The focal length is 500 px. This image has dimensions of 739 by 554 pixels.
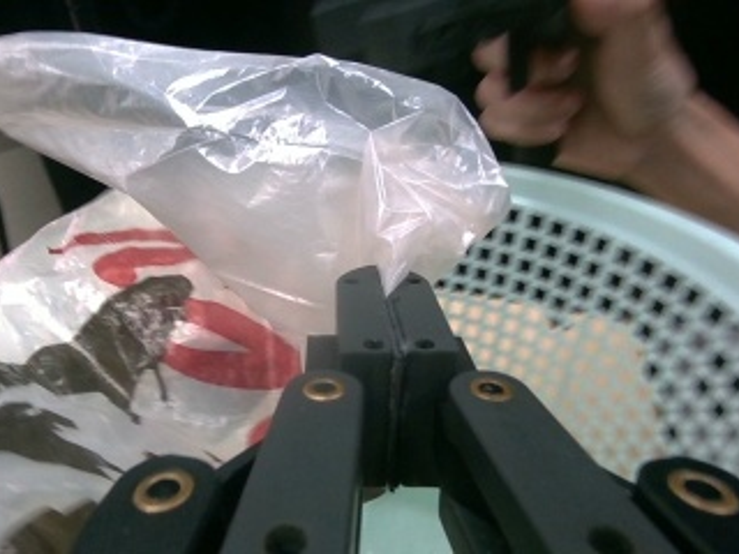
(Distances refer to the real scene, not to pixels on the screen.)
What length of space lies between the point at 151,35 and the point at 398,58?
1474 millimetres

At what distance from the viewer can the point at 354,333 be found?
0.087 m

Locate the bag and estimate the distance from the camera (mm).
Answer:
[222,197], 157 mm

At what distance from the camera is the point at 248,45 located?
1293 mm

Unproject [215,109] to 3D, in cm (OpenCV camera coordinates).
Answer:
(-5.0, -5.4, 15.8)

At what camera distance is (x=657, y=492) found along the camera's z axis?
0.191 feet

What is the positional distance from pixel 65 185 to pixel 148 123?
140.1cm

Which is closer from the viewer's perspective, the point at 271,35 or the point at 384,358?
the point at 384,358

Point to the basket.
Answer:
(650,347)

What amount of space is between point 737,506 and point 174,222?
15.2 centimetres

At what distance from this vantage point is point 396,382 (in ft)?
0.276

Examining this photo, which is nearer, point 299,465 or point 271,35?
point 299,465

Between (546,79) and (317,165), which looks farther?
(546,79)

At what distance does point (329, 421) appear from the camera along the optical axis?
66mm

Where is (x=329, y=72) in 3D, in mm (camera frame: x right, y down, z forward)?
(-14, -68, 165)

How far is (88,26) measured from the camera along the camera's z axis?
4.179 feet

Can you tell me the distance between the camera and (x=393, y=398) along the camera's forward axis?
0.277 feet

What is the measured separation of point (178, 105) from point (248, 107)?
0.072 ft

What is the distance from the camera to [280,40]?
126.0 centimetres
